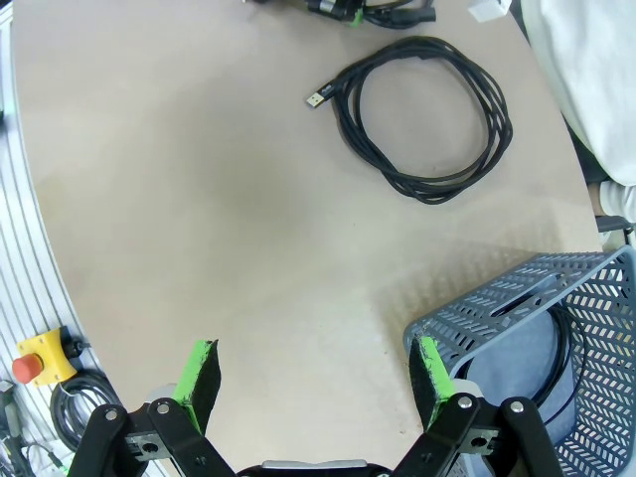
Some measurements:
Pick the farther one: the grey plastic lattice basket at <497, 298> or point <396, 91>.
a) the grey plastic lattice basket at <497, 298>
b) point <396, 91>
b) point <396, 91>
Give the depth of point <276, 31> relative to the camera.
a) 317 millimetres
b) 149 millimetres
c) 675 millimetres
a) 317 millimetres
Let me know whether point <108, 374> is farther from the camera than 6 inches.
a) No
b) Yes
b) Yes
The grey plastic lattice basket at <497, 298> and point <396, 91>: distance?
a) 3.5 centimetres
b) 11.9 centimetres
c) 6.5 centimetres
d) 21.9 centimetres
d) 21.9 centimetres
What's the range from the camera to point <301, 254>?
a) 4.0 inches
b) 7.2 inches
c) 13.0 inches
c) 13.0 inches
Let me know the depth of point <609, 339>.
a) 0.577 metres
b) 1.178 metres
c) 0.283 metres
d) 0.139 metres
c) 0.283 metres
